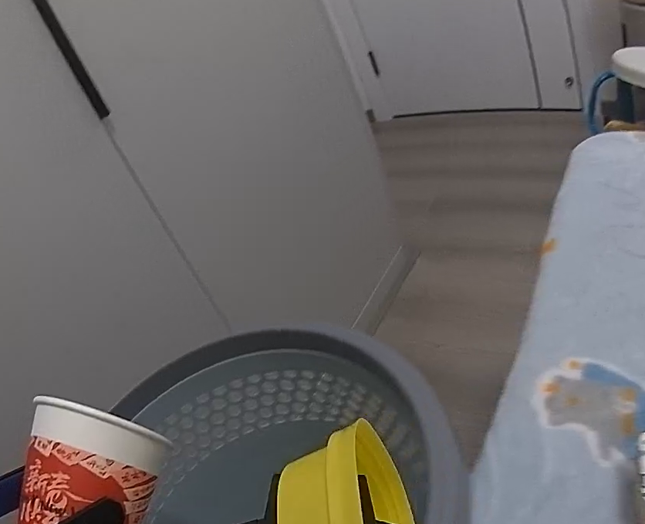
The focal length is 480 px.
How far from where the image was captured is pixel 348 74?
89.0 centimetres

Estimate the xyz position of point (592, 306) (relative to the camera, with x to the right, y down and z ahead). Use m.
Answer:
(0.165, 0.020, 0.256)

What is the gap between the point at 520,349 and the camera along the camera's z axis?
0.830 ft

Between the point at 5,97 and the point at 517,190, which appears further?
the point at 517,190

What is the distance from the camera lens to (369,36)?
5.771 ft

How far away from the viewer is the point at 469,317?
3.047 ft

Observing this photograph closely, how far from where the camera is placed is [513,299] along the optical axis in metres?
0.928

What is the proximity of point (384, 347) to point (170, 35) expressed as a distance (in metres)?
0.502

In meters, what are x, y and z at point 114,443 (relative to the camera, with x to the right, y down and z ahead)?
(-0.086, 0.070, 0.170)

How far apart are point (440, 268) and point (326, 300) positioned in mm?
357

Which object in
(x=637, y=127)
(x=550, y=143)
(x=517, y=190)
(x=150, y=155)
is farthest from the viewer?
(x=550, y=143)

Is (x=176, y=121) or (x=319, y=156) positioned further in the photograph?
(x=319, y=156)

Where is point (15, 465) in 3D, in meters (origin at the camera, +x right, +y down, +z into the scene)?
(-0.323, 0.193, 0.384)

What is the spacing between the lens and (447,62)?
168.7cm

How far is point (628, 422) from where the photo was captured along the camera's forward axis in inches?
7.44

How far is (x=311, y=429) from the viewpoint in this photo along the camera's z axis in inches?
13.91

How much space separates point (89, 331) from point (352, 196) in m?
0.573

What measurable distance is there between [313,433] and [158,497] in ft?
0.450

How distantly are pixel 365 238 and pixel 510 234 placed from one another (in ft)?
1.314

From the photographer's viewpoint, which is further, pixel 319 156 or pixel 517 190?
pixel 517 190

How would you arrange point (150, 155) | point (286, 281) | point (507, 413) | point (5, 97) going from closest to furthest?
1. point (507, 413)
2. point (5, 97)
3. point (150, 155)
4. point (286, 281)

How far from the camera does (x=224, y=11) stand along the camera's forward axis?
0.616 meters

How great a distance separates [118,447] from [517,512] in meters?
0.176
